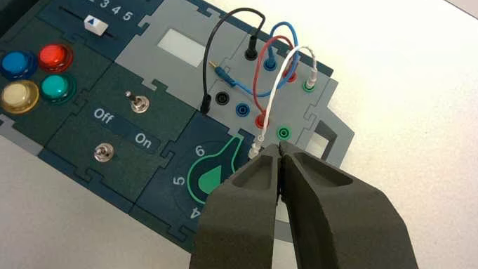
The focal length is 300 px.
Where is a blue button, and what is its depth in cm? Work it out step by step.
Pixel: (19, 61)
Edge pixels: (18, 50), (18, 79)
Size in the image = 79 - 50 = 29 px
Real size: about 2.7 cm
Depth = focal length * real size / size in the image = 300 * 2.7 / 29 = 27.9 cm
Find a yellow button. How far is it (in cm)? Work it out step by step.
Pixel: (21, 91)
Edge pixels: (20, 80), (20, 113)
Size in the image = 113 - 80 = 33 px
Real size: about 3.1 cm
Depth = focal length * real size / size in the image = 300 * 3.1 / 33 = 28.2 cm
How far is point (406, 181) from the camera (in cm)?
36.8
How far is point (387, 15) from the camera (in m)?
0.443
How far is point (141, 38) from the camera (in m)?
0.309
